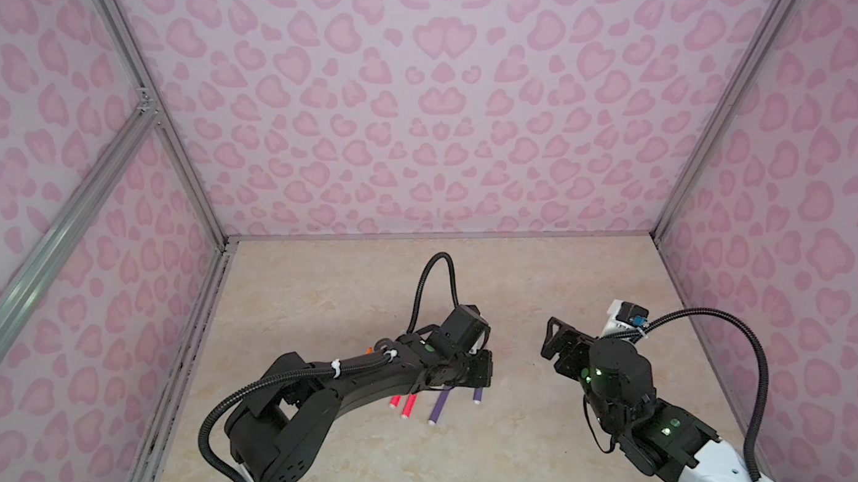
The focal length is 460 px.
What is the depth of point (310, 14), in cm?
85.4
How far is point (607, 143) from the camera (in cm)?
106.2
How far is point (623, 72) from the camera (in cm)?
93.7
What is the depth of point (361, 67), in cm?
92.9
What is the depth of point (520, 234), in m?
1.257
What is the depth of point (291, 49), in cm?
89.8
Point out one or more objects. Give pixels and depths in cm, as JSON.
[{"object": "aluminium frame strut", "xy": [145, 112], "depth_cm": 91.5}]
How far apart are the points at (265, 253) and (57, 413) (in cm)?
57.9
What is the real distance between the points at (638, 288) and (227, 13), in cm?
107.0
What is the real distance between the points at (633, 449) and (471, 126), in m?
0.734
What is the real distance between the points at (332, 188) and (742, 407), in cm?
104.1
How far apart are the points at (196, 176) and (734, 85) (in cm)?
119.1
